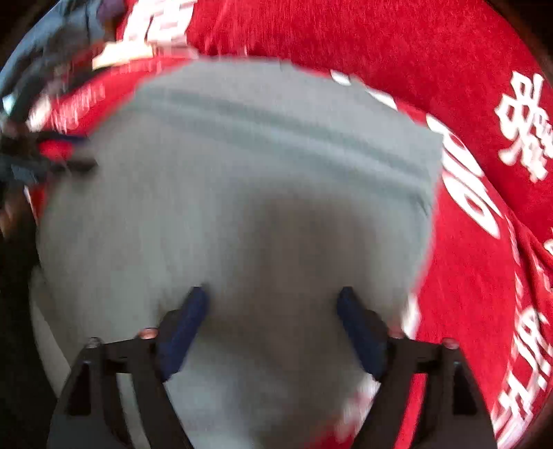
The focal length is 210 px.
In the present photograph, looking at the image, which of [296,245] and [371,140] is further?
[371,140]

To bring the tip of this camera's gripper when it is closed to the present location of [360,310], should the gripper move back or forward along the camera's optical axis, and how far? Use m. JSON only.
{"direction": "back", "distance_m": 0.037}

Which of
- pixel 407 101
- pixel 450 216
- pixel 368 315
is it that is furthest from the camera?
pixel 407 101

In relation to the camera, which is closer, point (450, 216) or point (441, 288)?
point (441, 288)

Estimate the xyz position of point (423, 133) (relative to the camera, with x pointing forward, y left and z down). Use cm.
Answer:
(20.2, -20.3, -13.7)

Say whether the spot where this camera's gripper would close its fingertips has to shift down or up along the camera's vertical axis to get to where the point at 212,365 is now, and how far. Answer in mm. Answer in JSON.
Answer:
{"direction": "down", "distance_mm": 38}

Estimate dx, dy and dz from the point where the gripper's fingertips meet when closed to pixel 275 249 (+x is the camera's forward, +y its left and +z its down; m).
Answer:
(0.001, -0.001, -0.028)

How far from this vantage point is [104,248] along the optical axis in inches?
5.16

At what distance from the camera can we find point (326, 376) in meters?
0.10

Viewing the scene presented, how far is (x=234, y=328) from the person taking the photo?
4.40 inches

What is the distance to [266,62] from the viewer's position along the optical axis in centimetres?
27.6

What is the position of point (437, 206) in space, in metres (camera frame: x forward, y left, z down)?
(0.158, -0.163, -0.030)

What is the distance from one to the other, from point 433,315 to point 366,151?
0.499ft

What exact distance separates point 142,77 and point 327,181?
481 millimetres

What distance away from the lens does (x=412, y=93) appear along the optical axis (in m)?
0.22

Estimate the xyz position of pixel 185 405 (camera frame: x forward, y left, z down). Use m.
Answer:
(0.090, 0.053, 0.104)

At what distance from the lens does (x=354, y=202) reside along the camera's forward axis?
0.476 feet

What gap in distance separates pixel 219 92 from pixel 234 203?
7.04 inches

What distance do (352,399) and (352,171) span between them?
0.547ft

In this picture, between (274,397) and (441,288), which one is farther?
(441,288)

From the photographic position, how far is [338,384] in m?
0.10

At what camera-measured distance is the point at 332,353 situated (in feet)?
0.35

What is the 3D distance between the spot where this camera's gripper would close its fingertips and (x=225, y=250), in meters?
0.04

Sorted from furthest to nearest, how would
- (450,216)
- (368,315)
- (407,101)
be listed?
(407,101) → (450,216) → (368,315)

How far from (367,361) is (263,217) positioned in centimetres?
10.5

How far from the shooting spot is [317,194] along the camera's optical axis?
0.482ft

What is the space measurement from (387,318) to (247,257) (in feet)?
0.32
